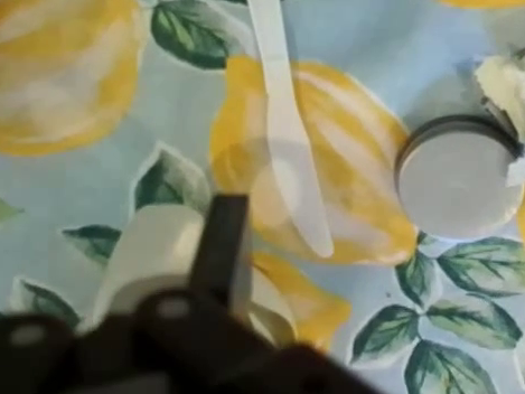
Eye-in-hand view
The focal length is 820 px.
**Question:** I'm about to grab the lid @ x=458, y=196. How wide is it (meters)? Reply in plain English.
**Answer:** Maybe 0.037 m.

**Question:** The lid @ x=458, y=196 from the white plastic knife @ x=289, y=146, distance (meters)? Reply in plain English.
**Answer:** Roughly 0.060 m in a straight line.

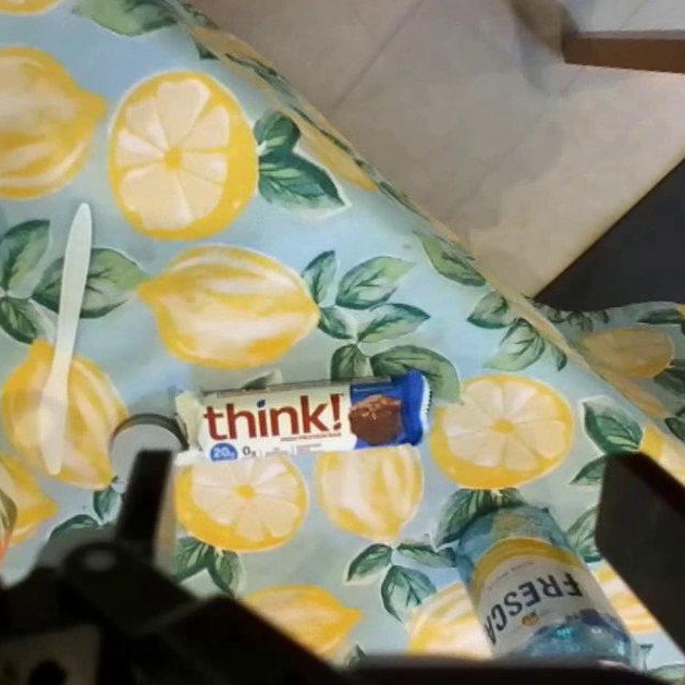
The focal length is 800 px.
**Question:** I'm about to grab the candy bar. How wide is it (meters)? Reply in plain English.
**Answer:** Maybe 0.037 m.

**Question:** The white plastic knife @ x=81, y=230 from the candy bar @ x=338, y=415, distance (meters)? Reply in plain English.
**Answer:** Roughly 0.163 m in a straight line.

